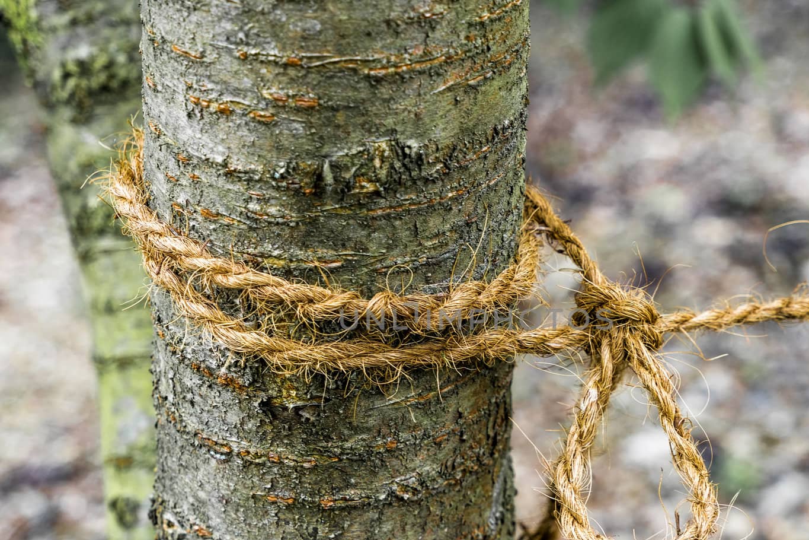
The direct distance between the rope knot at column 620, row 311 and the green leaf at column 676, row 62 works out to 34.5 cm.
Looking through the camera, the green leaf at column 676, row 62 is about 72.8 cm away.
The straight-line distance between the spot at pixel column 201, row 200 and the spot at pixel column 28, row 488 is 56.4 cm.
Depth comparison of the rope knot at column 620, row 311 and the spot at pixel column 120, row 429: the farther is the spot at pixel column 120, row 429.
